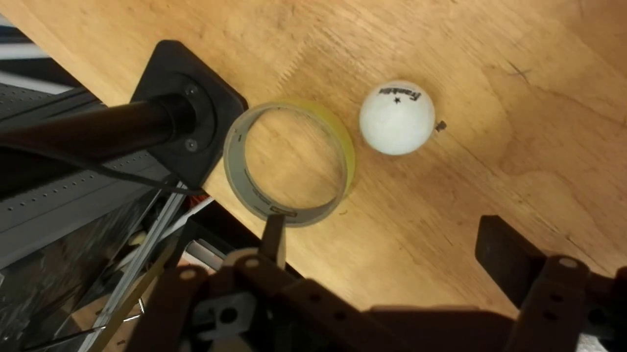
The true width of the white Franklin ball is 3.9 centimeters.
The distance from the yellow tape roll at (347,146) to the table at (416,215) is 6.5 centimeters.
